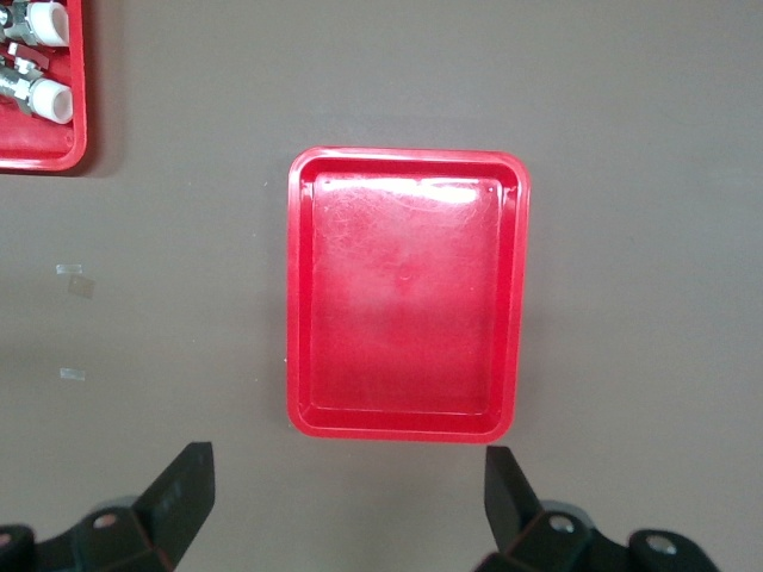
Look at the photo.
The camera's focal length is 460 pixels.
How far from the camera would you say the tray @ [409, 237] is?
0.538 m
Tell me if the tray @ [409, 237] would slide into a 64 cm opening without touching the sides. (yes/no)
Yes
